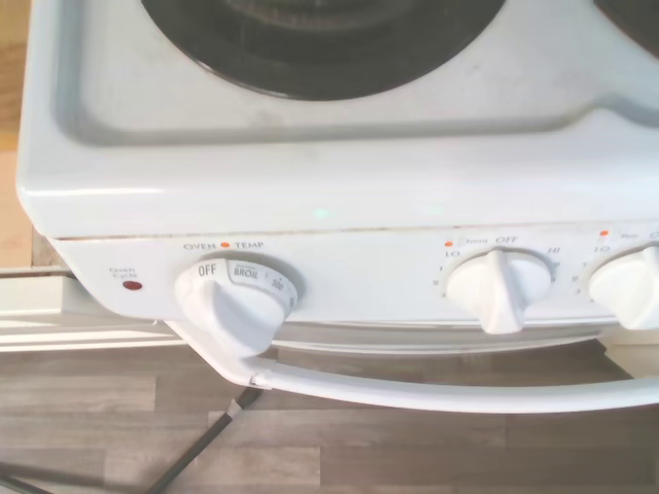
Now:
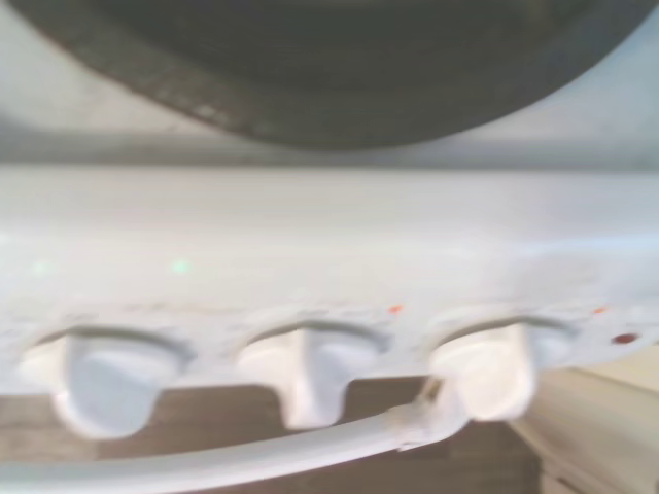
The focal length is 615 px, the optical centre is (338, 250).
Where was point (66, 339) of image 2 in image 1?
[648, 250]
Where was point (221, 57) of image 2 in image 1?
out of view
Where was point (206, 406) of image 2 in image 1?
[406, 433]
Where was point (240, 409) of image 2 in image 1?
[438, 437]
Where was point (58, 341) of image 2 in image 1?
[640, 252]
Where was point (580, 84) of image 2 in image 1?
out of view
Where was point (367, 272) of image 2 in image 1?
out of view
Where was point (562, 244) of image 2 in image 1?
out of view
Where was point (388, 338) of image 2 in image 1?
out of view
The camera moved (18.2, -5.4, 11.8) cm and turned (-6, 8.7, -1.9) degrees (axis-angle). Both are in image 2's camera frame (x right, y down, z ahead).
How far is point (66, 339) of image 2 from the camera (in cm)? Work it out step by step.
In image 1: (648, 250)
Lens distortion: small
Without the rotation = (648, 250) rotated by (6, -8.7, 1.9) degrees = (540, 195)
Shift in x = 540 − 66 = 474 px
Pixels from centre = 540 − 338 = 202 px
Depth = (focal length × move right − pixels from centre × move ahead) / shift = (615 × 18.2 − 202 × 11.8) / 474 = (11193 − 2383.6) / 474 = 8809.4 / 474 = 18.6 cm
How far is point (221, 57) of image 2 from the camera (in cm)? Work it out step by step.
In image 1: out of view, so can't triangulate
Depth by eye ≈ 16.6 cm
